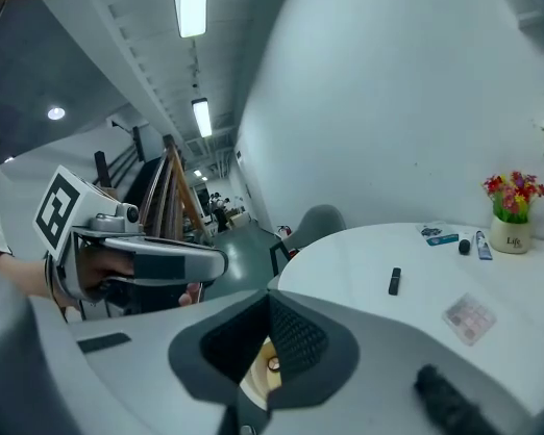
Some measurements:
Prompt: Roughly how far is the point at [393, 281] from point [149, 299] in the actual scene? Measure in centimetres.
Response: 43.5 cm.

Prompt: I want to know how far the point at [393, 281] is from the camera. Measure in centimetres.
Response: 29.4 cm.

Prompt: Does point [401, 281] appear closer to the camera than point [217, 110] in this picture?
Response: Yes.

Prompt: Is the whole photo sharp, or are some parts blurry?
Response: Some parts are blurry, such as the dark object near the bottom right edge.

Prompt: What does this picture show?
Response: A wide-angle view from a gripper shows a white table with small items and a pot of colorful flowers, a gray chair behind it, and another hand-held device with a square black-and-white marker on the left.

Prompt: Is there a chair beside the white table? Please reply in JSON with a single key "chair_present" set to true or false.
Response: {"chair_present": true}

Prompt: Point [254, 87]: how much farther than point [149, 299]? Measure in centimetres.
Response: 136.3 cm.

